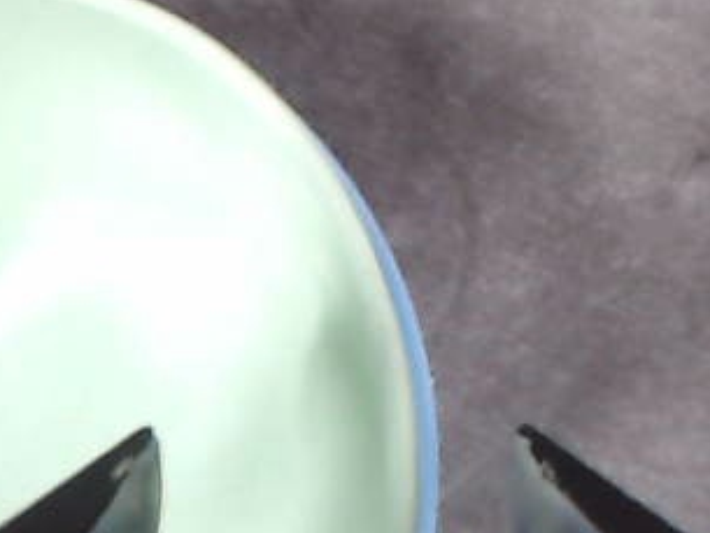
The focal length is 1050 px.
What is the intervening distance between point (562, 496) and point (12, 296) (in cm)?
12.6

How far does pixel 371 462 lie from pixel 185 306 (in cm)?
6.1

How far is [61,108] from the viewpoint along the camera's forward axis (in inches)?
6.81

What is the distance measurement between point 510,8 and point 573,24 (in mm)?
12

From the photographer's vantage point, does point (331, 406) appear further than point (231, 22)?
No

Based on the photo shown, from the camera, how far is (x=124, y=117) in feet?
0.564

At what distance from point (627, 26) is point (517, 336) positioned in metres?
0.060

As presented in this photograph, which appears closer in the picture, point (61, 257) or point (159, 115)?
point (159, 115)

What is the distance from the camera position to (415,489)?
0.133 meters

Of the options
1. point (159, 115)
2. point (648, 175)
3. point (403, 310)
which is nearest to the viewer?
point (403, 310)

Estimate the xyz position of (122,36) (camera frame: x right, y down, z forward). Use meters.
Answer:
(-0.033, -0.033, 0.150)

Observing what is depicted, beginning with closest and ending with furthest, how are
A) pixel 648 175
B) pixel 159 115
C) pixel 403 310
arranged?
pixel 403 310
pixel 159 115
pixel 648 175

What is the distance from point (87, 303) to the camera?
0.199 metres

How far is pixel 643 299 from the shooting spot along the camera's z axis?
0.190 meters

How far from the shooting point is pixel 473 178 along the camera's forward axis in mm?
194

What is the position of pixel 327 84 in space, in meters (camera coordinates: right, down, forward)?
(-0.005, -0.035, 0.199)

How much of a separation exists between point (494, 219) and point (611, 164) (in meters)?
0.023

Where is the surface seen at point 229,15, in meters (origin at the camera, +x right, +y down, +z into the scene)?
(-0.024, -0.049, 0.202)

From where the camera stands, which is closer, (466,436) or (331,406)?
(331,406)

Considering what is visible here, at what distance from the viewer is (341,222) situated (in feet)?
0.450

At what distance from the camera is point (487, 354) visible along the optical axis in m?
0.193

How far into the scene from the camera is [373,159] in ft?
0.648

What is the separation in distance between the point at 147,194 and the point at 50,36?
0.038m
